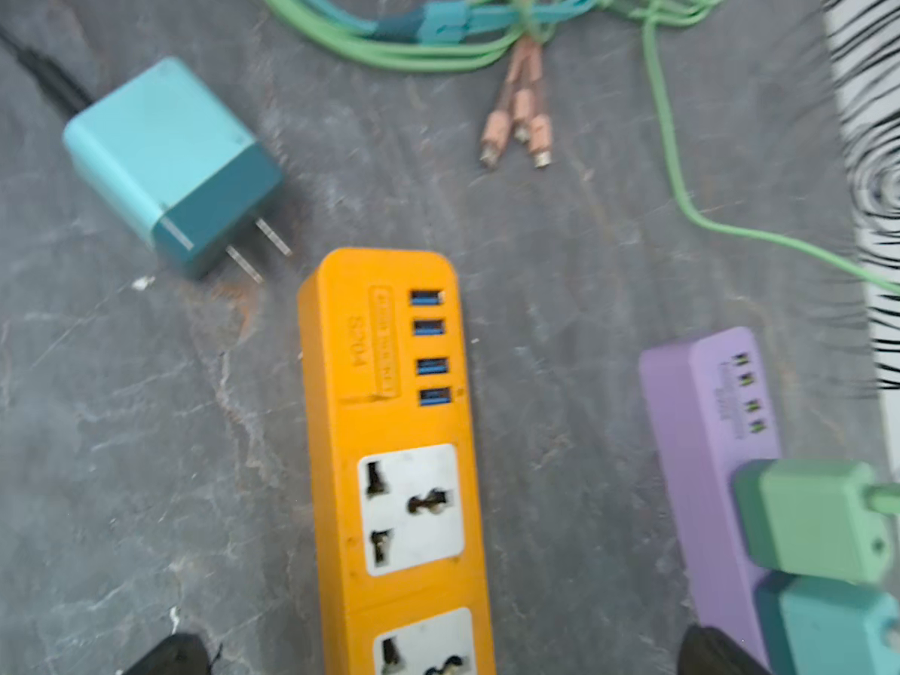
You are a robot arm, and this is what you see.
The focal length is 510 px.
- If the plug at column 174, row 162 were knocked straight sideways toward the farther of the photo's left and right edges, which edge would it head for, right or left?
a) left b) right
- b) right
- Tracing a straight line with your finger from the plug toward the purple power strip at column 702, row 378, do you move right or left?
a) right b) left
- a) right
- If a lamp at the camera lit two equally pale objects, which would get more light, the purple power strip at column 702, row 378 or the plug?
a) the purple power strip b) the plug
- b) the plug
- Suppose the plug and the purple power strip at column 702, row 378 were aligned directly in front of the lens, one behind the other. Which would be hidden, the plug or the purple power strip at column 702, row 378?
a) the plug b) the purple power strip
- b) the purple power strip
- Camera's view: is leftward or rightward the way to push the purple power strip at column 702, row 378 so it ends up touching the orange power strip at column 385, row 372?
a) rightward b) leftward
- b) leftward
